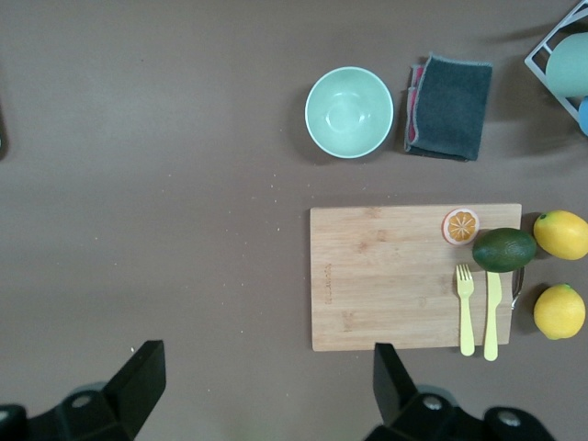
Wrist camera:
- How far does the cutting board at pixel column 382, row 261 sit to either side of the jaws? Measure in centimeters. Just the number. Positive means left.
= -14.9
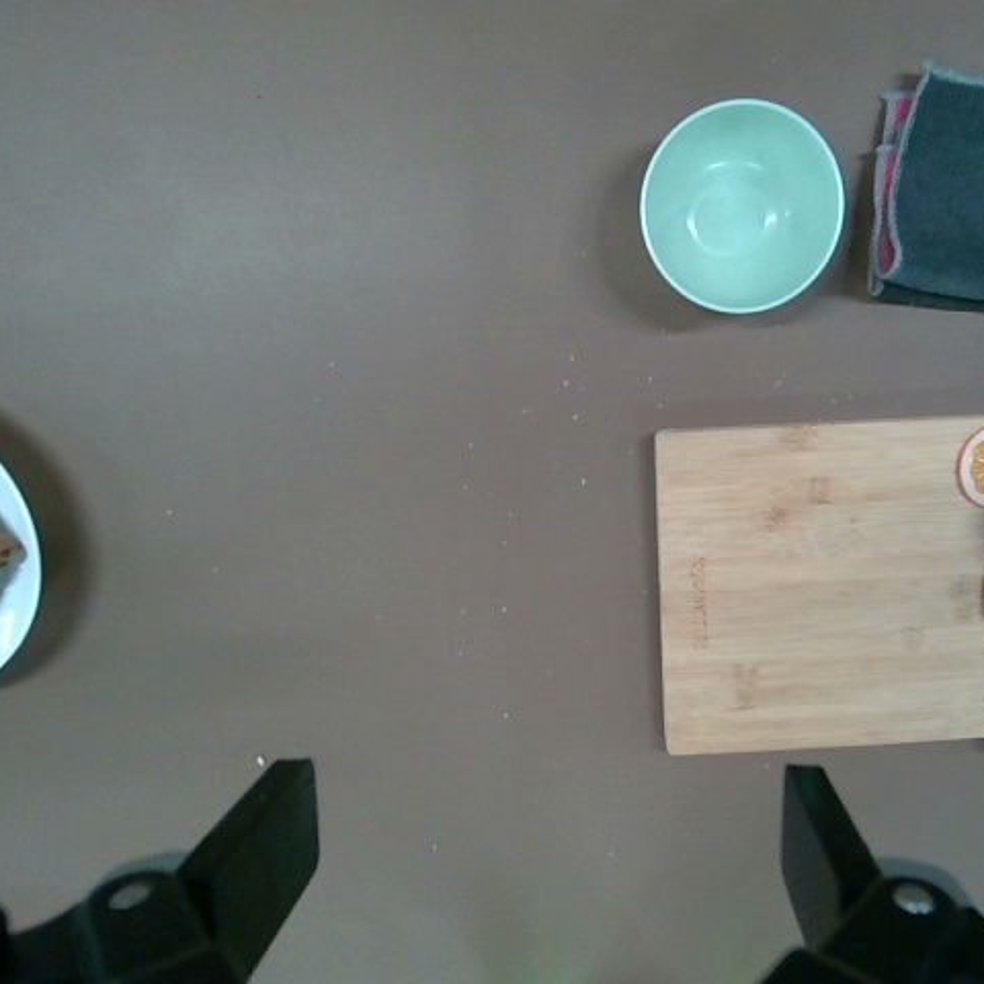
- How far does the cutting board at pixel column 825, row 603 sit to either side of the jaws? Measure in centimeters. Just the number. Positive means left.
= -16.5
